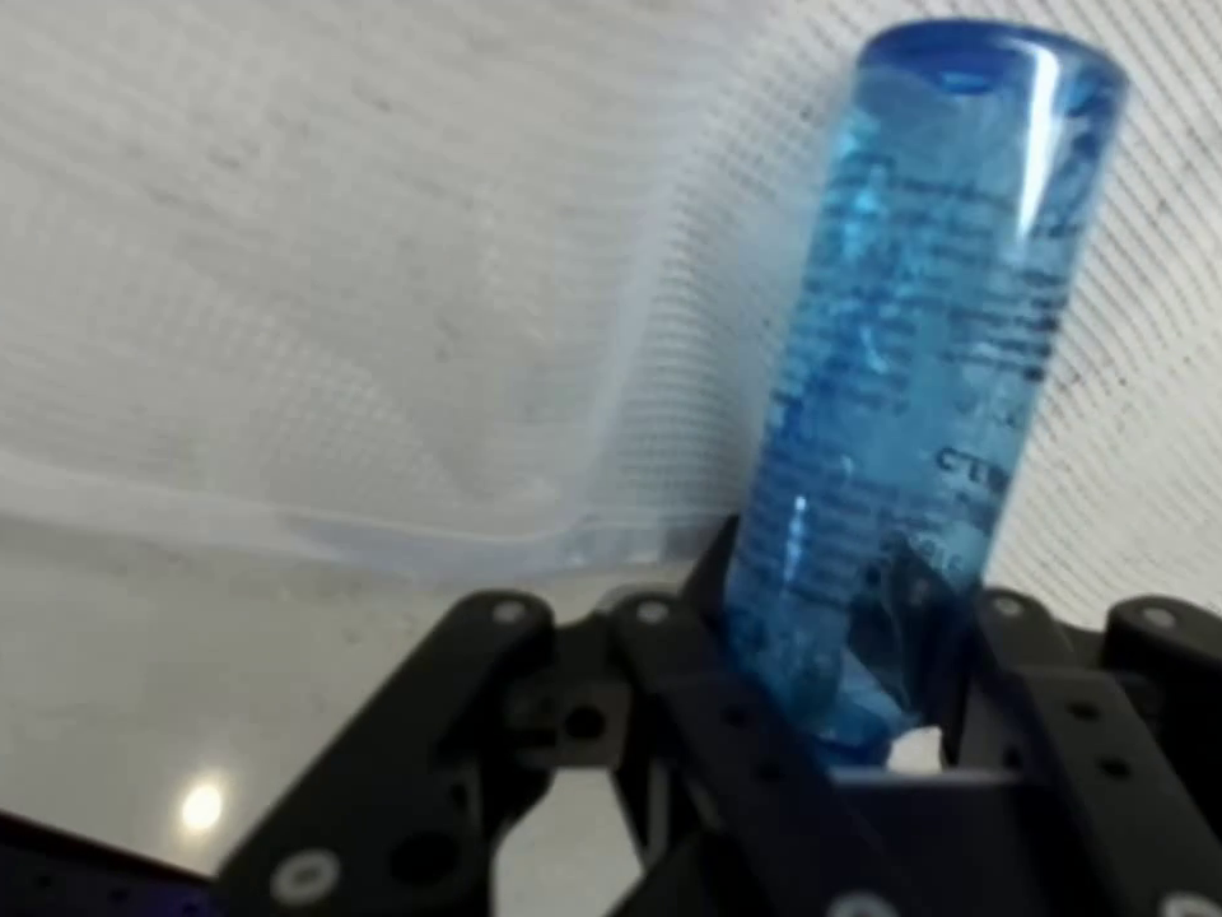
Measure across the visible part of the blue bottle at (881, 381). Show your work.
Real size: about 3.3 cm
Endpoints: (783, 352), (1028, 425)
Apparent size = sqrt((1028 - 783)^2 + (425 - 352)^2) = 256 px
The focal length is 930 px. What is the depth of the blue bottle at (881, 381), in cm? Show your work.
Distance = focal length * real size / apparent size = 930 * 3.3 / 256 = 12.0 cm
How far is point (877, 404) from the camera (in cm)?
11.8
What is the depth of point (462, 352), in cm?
14.0
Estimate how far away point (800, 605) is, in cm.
12.7
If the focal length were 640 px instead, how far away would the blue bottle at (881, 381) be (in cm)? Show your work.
Distance = focal length * real size / apparent size = 640 * 3.3 / 256 = 8.2 cm
